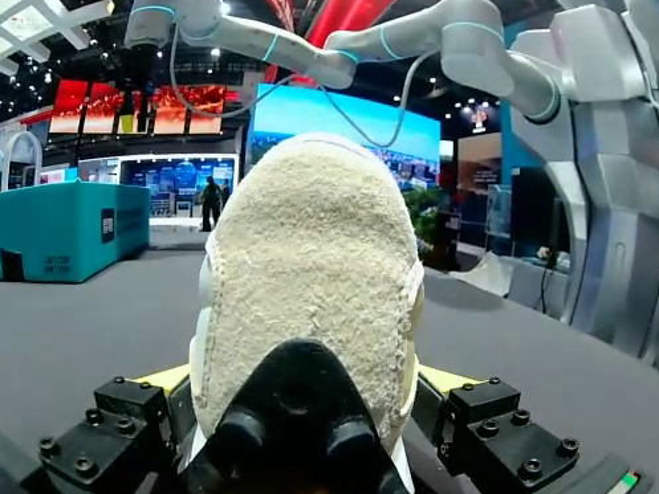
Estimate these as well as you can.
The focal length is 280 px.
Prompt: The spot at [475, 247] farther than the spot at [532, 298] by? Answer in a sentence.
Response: The range offset of the spot at [475, 247] beyond the spot at [532, 298] is 365.2 cm.

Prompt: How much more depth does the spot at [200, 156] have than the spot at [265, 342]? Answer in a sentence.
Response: Measured from the camera, the spot at [200, 156] sits behind the spot at [265, 342] by 515.5 cm.

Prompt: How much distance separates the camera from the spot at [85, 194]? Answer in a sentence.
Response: In camera coordinates, the spot at [85, 194] has a depth of 27.1 cm.

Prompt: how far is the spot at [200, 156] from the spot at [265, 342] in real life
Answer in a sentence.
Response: distance from the spot at [265, 342] to the spot at [200, 156] is roughly 610.9 cm

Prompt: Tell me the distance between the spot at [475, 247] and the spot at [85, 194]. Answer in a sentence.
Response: The spot at [475, 247] and the spot at [85, 194] are 521.2 cm apart.

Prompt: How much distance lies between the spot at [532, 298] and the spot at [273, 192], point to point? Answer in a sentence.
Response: The direct distance between the spot at [532, 298] and the spot at [273, 192] works out to 121.4 cm.

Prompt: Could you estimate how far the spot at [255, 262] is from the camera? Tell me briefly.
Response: The depth at the spot at [255, 262] is 6.7 cm.

